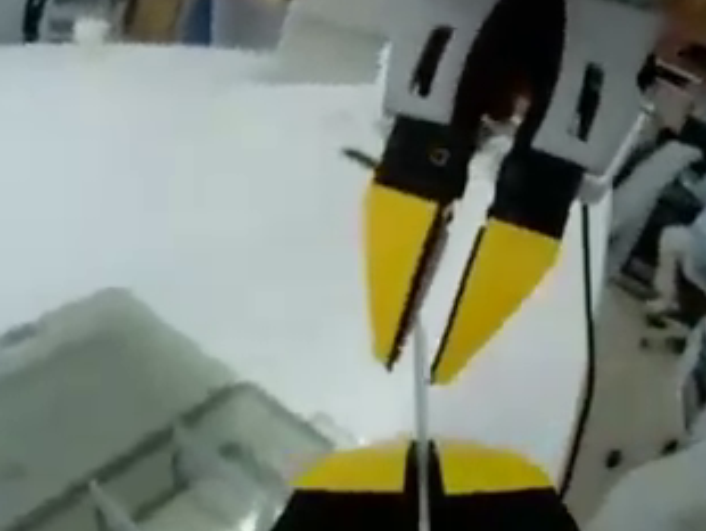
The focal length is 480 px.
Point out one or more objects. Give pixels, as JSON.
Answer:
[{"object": "thin clear divider", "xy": [420, 397]}]

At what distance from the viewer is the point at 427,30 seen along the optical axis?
0.448 feet

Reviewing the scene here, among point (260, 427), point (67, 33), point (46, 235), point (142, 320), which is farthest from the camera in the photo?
point (67, 33)

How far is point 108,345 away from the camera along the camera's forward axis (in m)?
0.28

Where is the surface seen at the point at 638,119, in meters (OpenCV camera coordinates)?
(0.080, -0.041, 0.114)

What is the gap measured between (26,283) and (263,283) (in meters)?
0.20

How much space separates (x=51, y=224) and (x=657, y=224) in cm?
292.5

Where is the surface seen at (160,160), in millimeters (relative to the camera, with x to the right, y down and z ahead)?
(-238, -123, 550)

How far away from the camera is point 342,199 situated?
621 mm

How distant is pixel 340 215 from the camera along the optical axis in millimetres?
577

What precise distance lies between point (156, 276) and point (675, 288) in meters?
2.68

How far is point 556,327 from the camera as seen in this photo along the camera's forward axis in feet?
1.65

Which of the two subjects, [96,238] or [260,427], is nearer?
[260,427]

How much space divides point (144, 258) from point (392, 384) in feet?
0.74

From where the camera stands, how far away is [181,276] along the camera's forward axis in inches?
15.00

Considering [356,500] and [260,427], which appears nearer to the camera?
[356,500]

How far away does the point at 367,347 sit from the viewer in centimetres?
38.4

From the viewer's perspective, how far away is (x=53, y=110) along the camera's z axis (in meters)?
0.57
